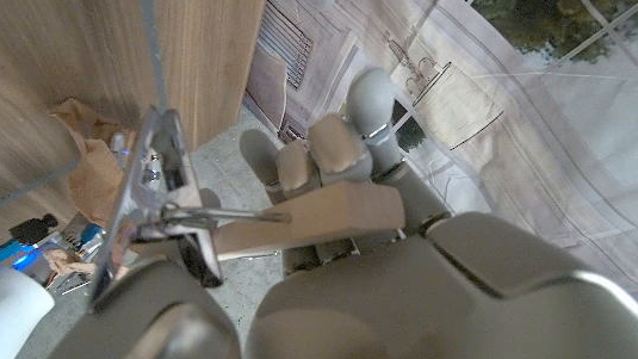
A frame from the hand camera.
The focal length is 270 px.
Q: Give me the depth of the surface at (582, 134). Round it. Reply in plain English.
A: The depth of the surface at (582, 134) is 35 cm.
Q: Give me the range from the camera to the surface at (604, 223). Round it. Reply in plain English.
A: Relative to the camera, the surface at (604, 223) sits at a depth of 38 cm.
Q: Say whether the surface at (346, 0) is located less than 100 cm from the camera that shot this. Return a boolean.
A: True
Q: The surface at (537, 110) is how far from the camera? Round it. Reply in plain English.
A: The surface at (537, 110) lies at roughly 38 cm from the camera.
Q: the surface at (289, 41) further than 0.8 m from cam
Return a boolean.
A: False
